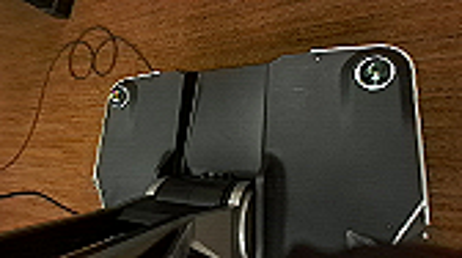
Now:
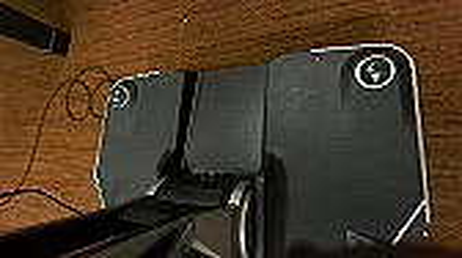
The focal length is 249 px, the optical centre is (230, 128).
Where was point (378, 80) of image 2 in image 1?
[378, 81]
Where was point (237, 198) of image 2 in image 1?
[237, 198]
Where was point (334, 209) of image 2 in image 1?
[333, 210]
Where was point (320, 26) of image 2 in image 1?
[320, 25]
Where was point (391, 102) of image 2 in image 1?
[391, 103]
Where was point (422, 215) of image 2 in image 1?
[421, 215]
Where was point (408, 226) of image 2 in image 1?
[408, 226]
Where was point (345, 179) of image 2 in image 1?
[344, 180]
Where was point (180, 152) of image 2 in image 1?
[179, 152]
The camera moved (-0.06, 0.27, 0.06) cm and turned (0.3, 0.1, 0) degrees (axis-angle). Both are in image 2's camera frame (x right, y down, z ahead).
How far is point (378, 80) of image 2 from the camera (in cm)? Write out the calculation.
In image 1: (378, 81)
Lens distortion: small
With the camera's turn undone = (378, 81) rotated by (-0.3, -0.1, 0) degrees = (377, 82)
Parallax in y = 82 − 80 = 2 px, too small to triangulate
Estimated depth ≈ 38.7 cm
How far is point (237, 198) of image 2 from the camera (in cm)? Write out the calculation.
In image 1: (237, 198)
Lens distortion: small
With the camera's turn undone = (237, 198) rotated by (-0.3, -0.1, 0) degrees = (237, 199)
Parallax in y = 199 − 198 = 1 px, too small to triangulate
Estimated depth ≈ 35.2 cm
